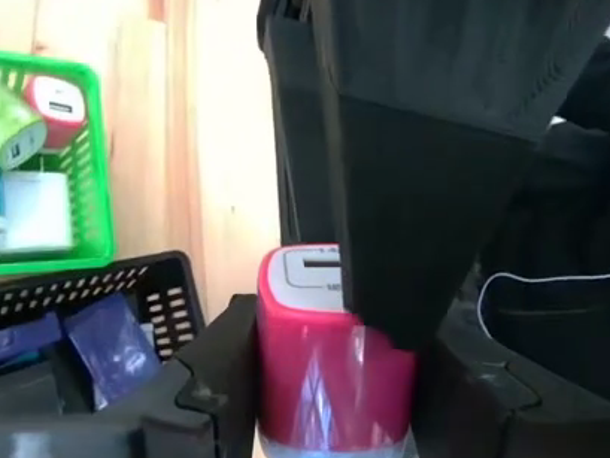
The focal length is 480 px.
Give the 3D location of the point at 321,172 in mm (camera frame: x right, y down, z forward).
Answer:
(4, -14, 123)

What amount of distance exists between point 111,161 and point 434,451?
288 mm

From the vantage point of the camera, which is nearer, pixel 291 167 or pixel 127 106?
pixel 291 167

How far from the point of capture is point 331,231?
0.402 ft

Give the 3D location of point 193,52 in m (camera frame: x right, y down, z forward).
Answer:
(-0.088, -0.138, 0.375)

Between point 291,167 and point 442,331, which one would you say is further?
point 291,167

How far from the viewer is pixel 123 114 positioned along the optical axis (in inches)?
12.88

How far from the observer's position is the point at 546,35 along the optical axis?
2.32 inches

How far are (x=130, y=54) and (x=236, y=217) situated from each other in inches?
5.50

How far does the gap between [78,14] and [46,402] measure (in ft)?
0.830

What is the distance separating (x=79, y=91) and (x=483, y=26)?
0.255 meters

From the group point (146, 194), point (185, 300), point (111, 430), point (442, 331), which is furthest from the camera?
point (146, 194)

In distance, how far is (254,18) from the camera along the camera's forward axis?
0.422 m

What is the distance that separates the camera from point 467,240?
0.221ft

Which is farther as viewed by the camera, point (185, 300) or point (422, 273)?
point (185, 300)

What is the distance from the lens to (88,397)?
10.39 inches

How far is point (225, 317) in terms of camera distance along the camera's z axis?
91 mm

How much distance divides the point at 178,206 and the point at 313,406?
276mm

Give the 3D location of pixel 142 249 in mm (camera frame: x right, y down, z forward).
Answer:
(-107, 14, 313)

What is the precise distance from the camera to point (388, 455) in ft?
0.277

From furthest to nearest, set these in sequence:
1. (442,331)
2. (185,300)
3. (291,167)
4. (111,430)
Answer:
(185,300) → (291,167) → (442,331) → (111,430)

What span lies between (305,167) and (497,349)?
0.065 m

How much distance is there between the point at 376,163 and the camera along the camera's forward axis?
0.207 ft
